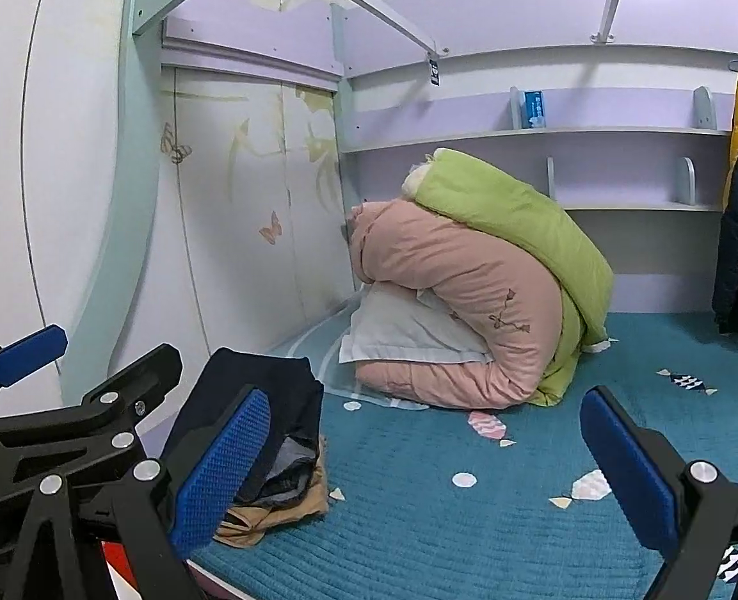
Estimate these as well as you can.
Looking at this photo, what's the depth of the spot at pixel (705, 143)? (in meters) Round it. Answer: The camera is 0.76 m from the spot at pixel (705, 143).
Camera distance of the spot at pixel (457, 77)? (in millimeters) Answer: Its depth is about 1098 mm.
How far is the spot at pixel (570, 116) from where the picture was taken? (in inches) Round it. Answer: It's roughly 38 in from the lens.
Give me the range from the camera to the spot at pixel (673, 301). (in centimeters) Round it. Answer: Around 98 cm.
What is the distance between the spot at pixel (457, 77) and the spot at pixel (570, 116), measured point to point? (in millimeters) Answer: It's about 377 mm.
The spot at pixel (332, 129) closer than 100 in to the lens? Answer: yes
